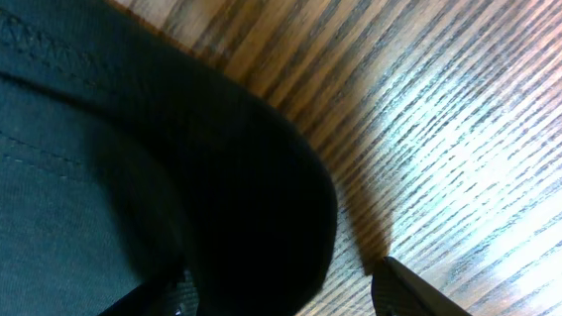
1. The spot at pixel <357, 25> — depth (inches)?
2.5
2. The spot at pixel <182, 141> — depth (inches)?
2.9
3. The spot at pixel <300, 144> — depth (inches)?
3.0
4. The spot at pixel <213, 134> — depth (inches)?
2.9
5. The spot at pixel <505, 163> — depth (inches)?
3.2
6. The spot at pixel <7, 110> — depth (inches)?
2.9
